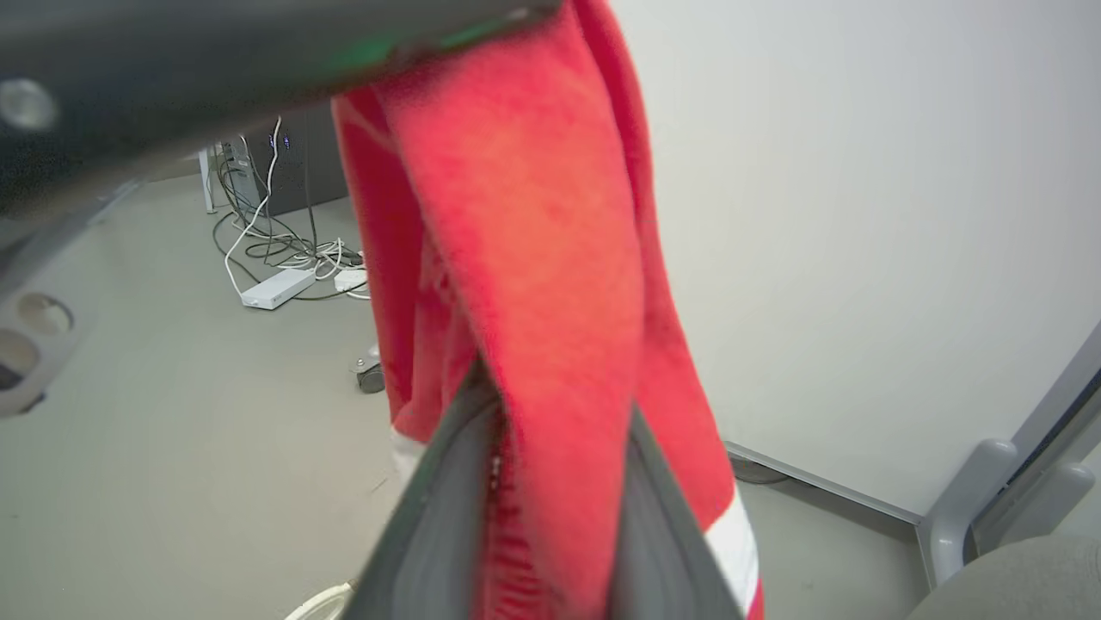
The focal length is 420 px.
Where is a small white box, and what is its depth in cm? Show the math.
Position in the image: (292, 281)
Edges: (248, 306), (312, 271)
Apparent span = sqrt((312 - 248)**2 + (306 - 271)**2) = 73 px
Real span ~ 19.5 cm
Distance = focal length * real span / apparent span = 420 * 19.5 / 73 = 112.2 cm
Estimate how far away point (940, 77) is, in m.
0.391
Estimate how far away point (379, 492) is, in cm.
65.2
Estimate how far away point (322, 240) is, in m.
1.544
